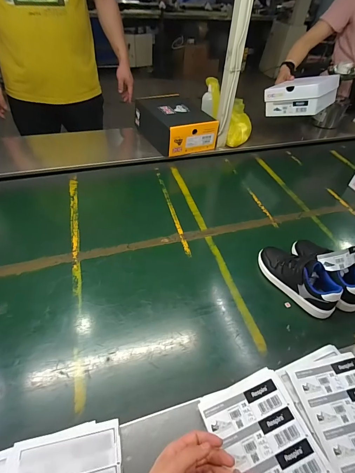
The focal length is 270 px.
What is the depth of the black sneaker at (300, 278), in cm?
60.7
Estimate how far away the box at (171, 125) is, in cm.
104.6
